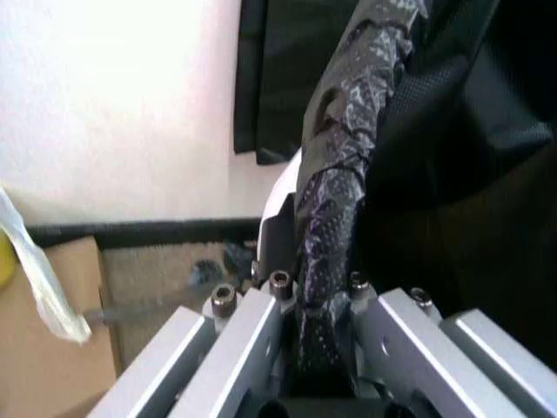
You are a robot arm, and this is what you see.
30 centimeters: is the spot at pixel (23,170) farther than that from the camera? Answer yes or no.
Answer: yes
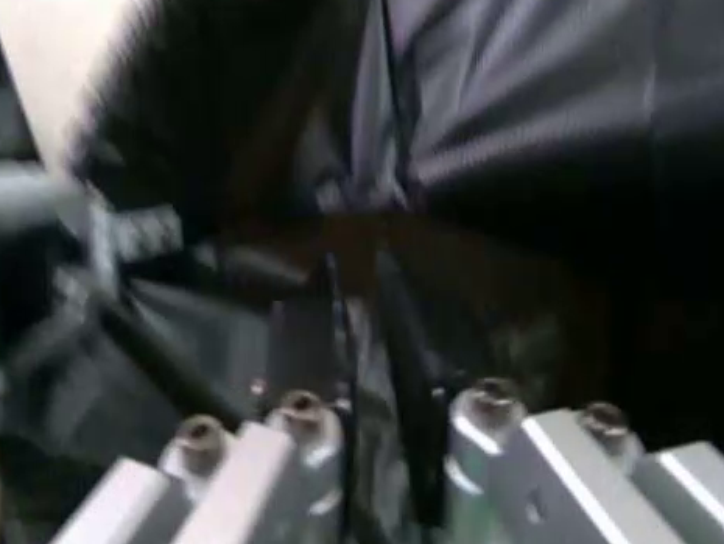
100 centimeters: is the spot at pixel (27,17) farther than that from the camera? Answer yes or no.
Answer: no
